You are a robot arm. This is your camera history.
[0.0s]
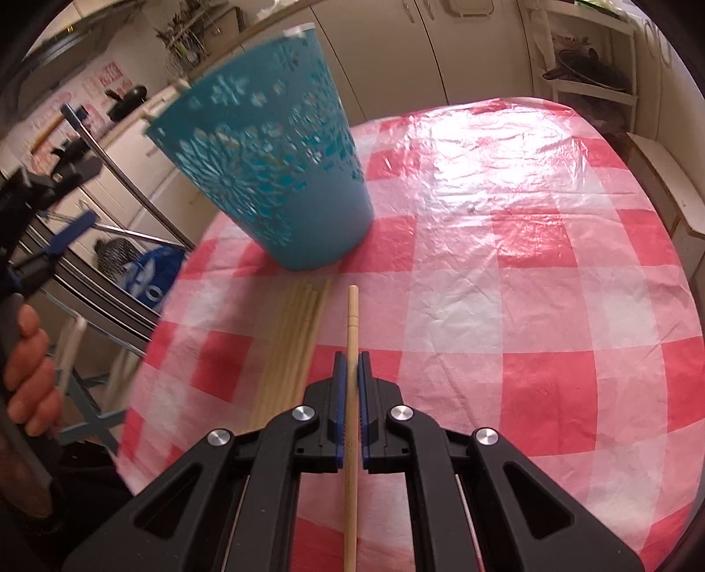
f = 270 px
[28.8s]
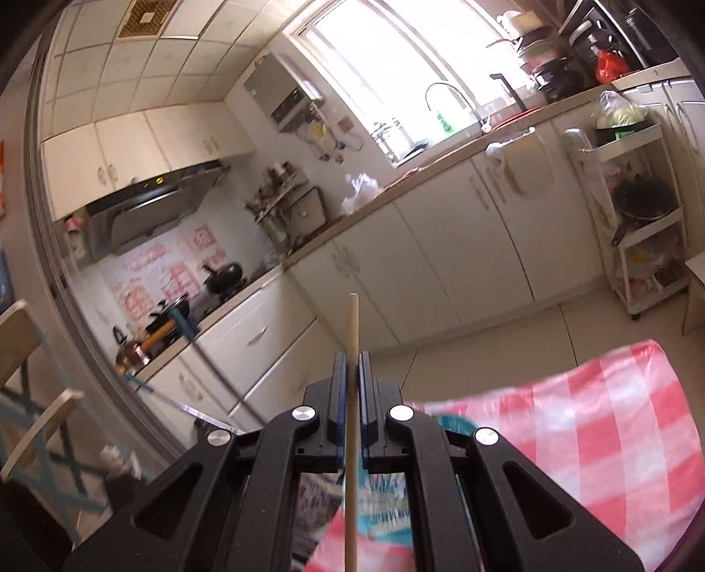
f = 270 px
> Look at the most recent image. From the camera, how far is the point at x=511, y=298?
1043 millimetres
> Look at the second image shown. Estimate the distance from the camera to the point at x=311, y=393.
92 millimetres
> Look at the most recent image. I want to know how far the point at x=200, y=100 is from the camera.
1454 millimetres
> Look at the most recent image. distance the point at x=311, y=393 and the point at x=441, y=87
1702 millimetres
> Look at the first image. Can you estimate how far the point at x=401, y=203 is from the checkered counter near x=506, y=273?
108 millimetres
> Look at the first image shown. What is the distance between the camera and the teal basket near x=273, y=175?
139 millimetres
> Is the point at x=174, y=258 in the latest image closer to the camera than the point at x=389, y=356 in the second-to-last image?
Nope
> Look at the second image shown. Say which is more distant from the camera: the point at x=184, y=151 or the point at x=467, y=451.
The point at x=184, y=151
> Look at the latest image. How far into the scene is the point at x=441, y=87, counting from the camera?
1149 millimetres
